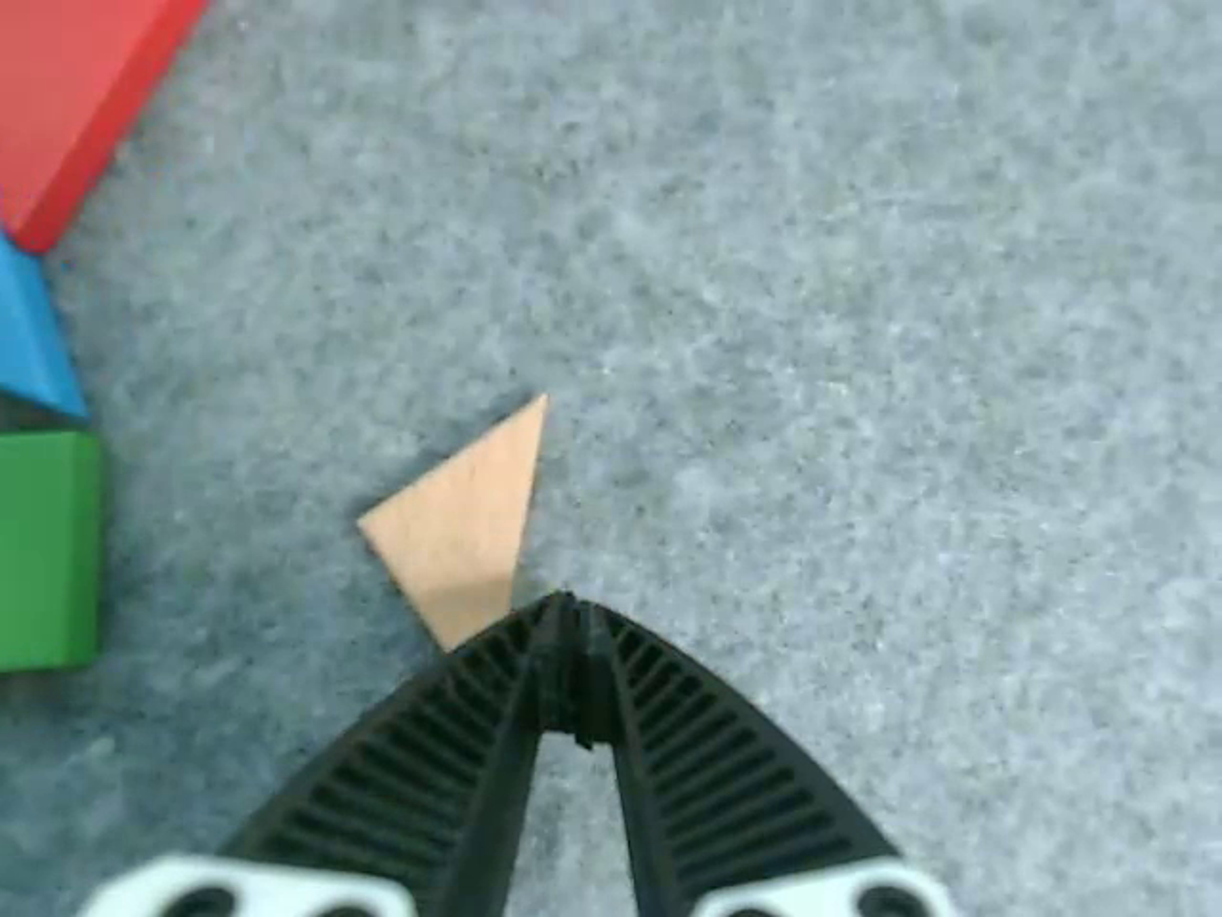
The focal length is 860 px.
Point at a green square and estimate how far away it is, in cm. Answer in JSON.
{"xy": [48, 469], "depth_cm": 12.8}
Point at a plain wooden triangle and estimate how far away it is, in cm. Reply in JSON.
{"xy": [447, 533], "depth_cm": 12.9}
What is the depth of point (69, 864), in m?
0.128
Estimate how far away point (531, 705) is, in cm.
10.7
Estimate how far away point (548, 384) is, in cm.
14.2
